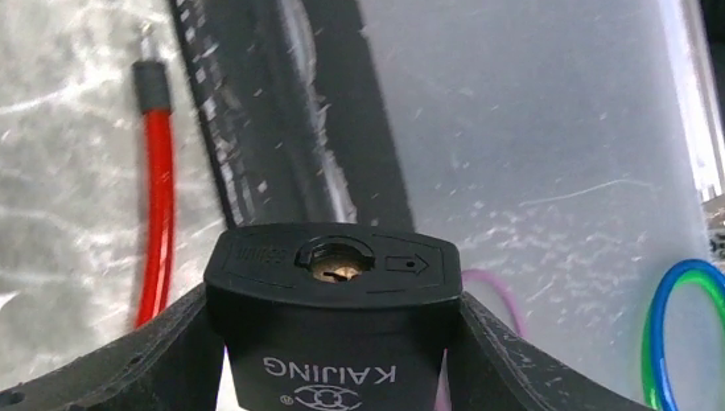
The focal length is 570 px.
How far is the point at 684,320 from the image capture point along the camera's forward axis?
0.551 m

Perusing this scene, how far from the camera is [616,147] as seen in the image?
1.695ft

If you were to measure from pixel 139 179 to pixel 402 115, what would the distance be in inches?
6.81

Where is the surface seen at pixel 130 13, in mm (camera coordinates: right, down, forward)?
(-118, -97, 294)

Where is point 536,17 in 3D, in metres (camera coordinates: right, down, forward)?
(0.142, -0.153, 0.472)

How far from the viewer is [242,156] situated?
0.318 metres

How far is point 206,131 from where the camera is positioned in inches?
12.24

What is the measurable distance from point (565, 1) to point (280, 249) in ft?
1.490

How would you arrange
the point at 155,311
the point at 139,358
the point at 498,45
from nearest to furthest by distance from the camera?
the point at 139,358 < the point at 155,311 < the point at 498,45

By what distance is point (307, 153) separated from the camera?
1.113 ft

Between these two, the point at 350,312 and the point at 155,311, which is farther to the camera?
the point at 155,311

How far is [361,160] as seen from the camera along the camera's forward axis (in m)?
0.358

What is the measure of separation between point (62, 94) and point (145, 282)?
0.319ft

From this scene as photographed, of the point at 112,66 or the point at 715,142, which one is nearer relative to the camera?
the point at 112,66

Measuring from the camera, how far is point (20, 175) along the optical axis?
0.259 metres

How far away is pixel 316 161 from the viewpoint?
0.342 m

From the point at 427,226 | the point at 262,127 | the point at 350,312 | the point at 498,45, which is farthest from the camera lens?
the point at 498,45

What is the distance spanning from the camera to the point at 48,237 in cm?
26.2

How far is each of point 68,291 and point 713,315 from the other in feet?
1.967

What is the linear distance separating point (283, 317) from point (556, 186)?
388 millimetres

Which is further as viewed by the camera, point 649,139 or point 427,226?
point 649,139

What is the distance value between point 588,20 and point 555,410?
1.675ft

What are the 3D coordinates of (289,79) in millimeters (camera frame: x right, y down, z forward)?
(-42, -73, 338)
